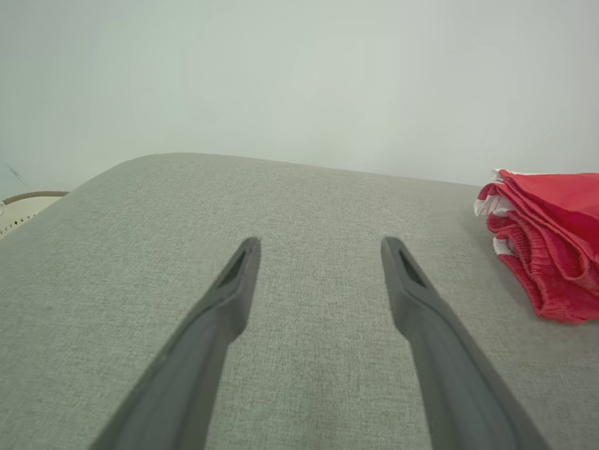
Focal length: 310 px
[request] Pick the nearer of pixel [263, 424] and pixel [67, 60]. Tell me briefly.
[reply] Pixel [263, 424].
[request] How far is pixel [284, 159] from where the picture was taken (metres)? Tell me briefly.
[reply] Somewhere near 0.579 metres.
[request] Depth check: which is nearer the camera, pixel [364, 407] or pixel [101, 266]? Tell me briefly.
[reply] Going with pixel [364, 407].
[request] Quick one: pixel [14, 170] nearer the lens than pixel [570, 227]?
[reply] Nope
